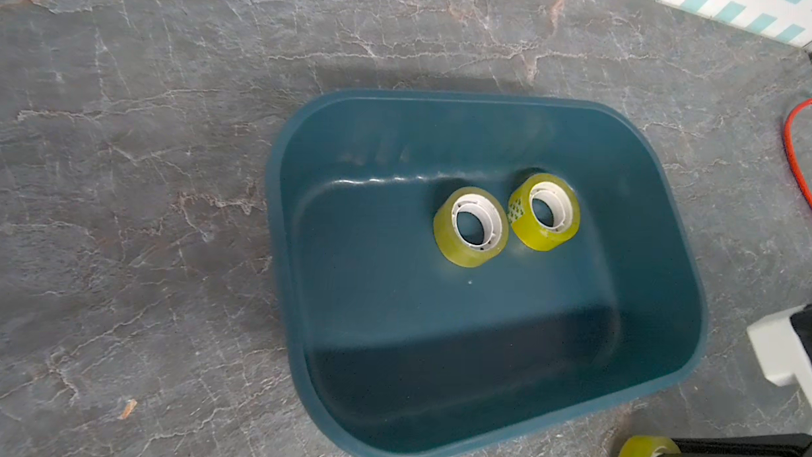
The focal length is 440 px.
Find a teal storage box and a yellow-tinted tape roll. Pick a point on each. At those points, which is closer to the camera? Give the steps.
Teal storage box: pixel (443, 357), depth ≈ 26.4 cm
Yellow-tinted tape roll: pixel (544, 187), depth ≈ 31.3 cm
Depths: 26.4 < 31.3
Closer to the camera: teal storage box
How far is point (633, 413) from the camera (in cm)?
31.0
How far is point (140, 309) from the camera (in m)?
0.215
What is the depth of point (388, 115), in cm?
23.0
